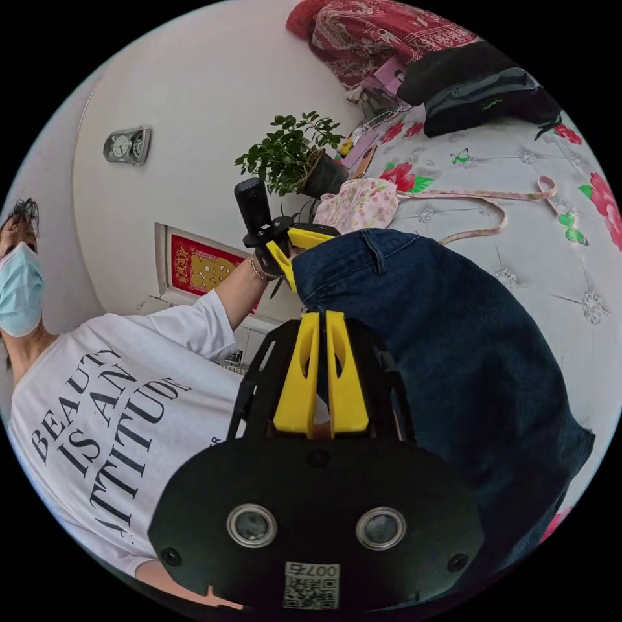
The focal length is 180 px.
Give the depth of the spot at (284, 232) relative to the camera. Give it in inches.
Around 9 inches.

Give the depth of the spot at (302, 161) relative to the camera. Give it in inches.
Around 22 inches.

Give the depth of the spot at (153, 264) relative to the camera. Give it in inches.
Around 55 inches.

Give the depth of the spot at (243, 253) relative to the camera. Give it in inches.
Around 60 inches.

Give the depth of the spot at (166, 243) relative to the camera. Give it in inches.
Around 54 inches.

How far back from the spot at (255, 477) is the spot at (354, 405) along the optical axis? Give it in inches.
Around 1 inch.

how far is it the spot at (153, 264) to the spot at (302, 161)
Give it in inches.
Around 71 inches.

